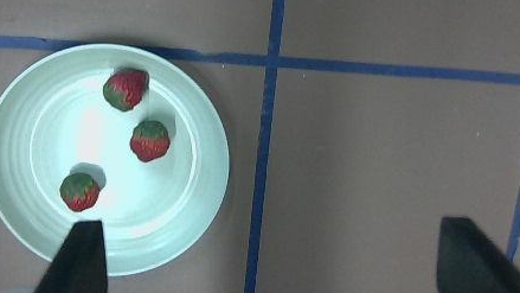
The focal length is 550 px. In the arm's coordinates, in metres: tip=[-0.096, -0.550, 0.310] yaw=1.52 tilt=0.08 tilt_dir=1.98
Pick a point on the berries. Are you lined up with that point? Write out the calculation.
Berries: at (149, 139)
Going straight down, the gripper lands at: (226, 82)
Error right in the image ≈ -0.063 m
Error up in the image ≈ -0.039 m
Image right, in the arm's axes = (cos(yaw), sin(yaw)) = (cos(1.52), sin(1.52)) = (0.051, 0.999)
Image up, in the arm's axes = (-sin(yaw), cos(yaw)) = (-0.999, 0.051)
Move = error right × image right + error up × image up = -0.063 × (0.051, 0.999) + (-0.039) × (-0.999, 0.051) = (0.036, -0.065) m
Target = tip + move = (-0.096, -0.550) + (0.036, -0.065) = (-0.060, -0.615) m
Length of the move = √(0.036² + (-0.065)²) = 0.074 m
Lined up (within 0.02 m)? 0.074 ≥ 0.02, so no
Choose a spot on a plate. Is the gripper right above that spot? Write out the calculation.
Plate: at (32, 148)
Going straight down, the gripper lands at: (226, 82)
Error right in the image ≈ -0.164 m
Error up in the image ≈ -0.050 m
Image right, in the arm's axes = (cos(yaw), sin(yaw)) = (cos(1.52), sin(1.52)) = (0.051, 0.999)
Image up, in the arm's axes = (-sin(yaw), cos(yaw)) = (-0.999, 0.051)
Move = error right × image right + error up × image up = -0.164 × (0.051, 0.999) + (-0.050) × (-0.999, 0.051) = (0.042, -0.166) m
Target = tip + move = (-0.096, -0.550) + (0.042, -0.166) = (-0.054, -0.716) m
Length of the move = √(0.042² + (-0.166)²) = 0.171 m
Lined up (within 0.02 m)? 0.171 ≥ 0.02, so no
